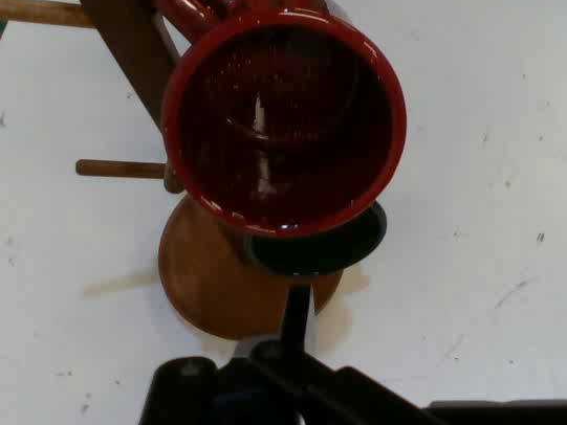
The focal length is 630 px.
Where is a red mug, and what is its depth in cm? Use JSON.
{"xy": [283, 115], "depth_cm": 33.2}
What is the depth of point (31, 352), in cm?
49.2
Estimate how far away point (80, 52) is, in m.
0.642
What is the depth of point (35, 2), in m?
0.255
